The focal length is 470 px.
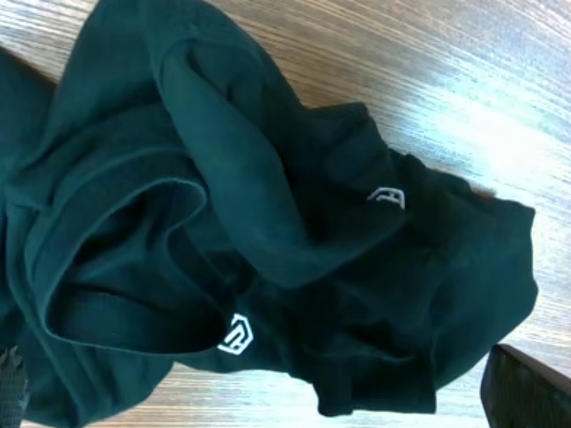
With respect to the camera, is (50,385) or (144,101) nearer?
(144,101)

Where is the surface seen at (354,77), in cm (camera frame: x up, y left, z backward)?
(7.3, -3.7, -25.2)

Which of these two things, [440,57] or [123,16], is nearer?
[123,16]

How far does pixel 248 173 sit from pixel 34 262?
82 mm

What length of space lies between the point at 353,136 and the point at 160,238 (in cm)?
9.0

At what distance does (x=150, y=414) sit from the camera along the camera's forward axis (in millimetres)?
289

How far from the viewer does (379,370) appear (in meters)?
0.292

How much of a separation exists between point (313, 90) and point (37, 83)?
13.2 centimetres

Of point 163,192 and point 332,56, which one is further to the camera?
point 332,56

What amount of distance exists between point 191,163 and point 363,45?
0.132 m

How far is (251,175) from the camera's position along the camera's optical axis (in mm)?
164

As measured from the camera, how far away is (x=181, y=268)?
21.2cm

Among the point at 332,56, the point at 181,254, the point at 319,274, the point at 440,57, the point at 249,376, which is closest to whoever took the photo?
the point at 319,274

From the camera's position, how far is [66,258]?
15.3 cm

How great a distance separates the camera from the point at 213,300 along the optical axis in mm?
225

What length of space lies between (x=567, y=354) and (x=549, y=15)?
302 millimetres

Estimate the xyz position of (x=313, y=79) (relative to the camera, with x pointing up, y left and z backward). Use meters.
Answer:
(0.070, -0.014, -0.244)

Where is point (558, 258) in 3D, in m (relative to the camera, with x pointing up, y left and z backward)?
(-0.034, -0.211, -0.378)

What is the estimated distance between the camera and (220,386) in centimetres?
30.1

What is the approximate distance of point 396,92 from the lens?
0.871 ft

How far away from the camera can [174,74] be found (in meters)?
0.151

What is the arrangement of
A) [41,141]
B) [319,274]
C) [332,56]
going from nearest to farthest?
[41,141], [319,274], [332,56]

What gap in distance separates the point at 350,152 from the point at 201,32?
0.073m
